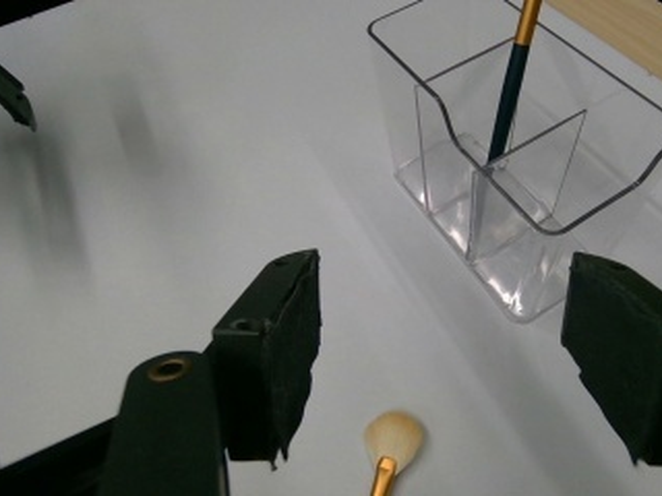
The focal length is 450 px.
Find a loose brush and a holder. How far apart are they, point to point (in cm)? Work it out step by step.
Loose brush: at (394, 443), depth ~ 20.2 cm
Holder: at (540, 156), depth ~ 19.5 cm
Offset in the image plane ~ 14.3 cm
Depth offset = 20.2 - 19.5 = 0.7 cm
Distance = sqrt(offset in the image plane**2 + depth offset**2) = sqrt(14.3**2 + 0.7**2) = 14.3 cm
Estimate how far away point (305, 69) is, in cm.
34.9
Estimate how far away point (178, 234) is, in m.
0.28
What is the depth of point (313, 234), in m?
0.27
